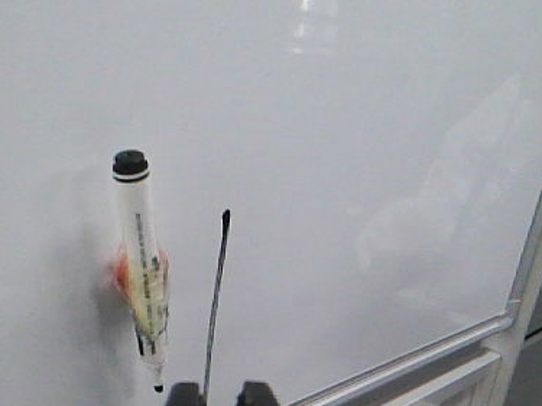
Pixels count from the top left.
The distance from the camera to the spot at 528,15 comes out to 0.543m.
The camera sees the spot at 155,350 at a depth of 0.344m.
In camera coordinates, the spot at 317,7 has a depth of 0.377m.
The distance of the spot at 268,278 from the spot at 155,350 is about 0.097m.
